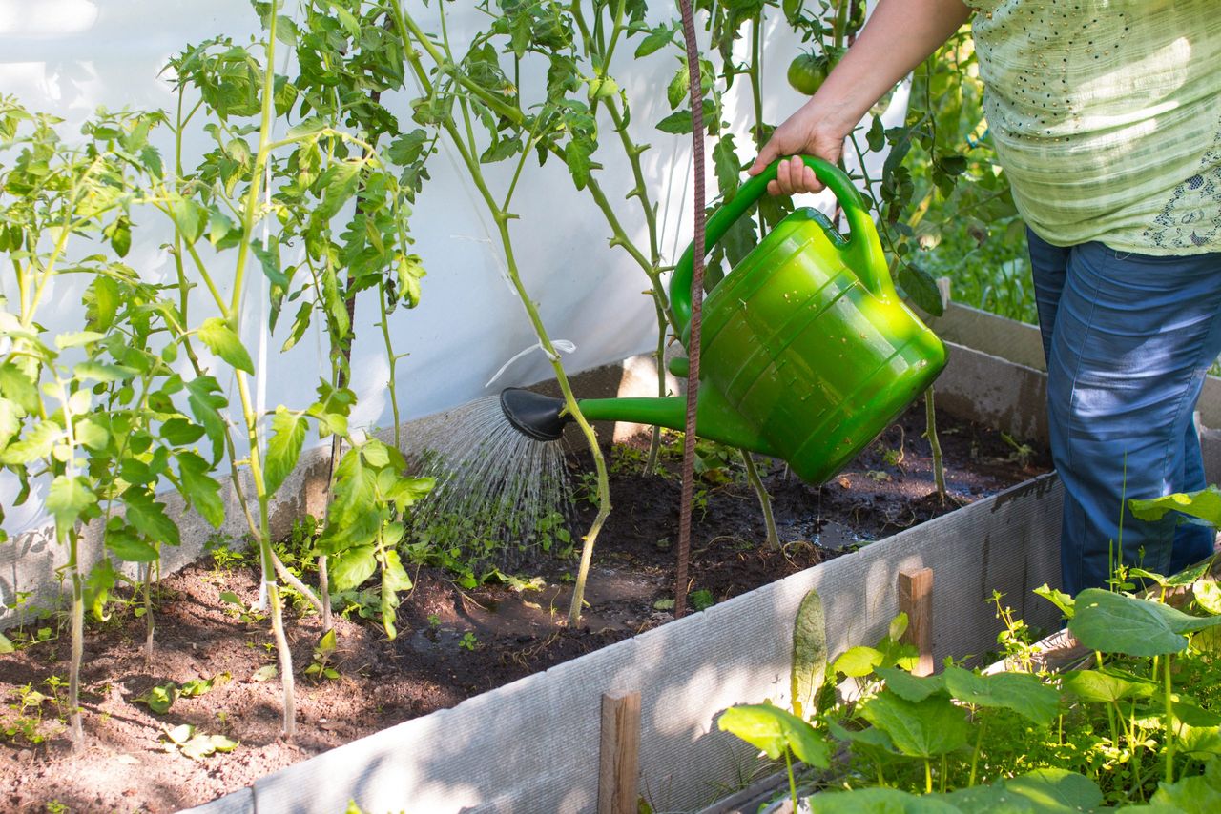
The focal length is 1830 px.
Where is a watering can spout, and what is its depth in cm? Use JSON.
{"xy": [632, 412], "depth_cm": 207.9}
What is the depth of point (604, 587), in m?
2.24
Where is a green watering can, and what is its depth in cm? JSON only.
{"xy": [783, 343], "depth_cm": 197.8}
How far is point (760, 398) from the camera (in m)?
2.01
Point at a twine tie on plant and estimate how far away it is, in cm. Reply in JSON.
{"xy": [535, 347], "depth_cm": 227.9}
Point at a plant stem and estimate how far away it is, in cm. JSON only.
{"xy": [74, 641], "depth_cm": 176.9}
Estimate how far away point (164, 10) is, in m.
2.11
